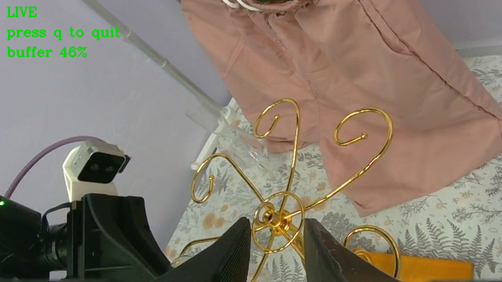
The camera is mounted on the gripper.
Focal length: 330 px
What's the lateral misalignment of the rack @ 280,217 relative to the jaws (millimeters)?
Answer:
right 2 mm
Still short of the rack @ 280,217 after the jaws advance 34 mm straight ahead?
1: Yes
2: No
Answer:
1
